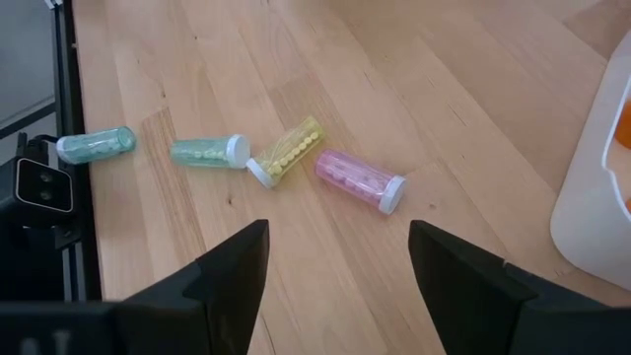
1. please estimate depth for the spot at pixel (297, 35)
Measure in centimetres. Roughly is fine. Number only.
31
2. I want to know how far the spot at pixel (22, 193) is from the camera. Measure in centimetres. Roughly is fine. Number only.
24
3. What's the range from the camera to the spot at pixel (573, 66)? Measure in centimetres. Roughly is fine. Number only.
24
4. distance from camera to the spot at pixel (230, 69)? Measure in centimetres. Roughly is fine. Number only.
31
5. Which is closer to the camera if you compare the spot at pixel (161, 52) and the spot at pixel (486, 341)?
spot at pixel (486, 341)
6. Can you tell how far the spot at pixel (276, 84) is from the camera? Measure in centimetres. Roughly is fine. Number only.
29
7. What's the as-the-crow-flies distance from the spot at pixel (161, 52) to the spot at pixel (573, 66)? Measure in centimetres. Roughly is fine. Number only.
38
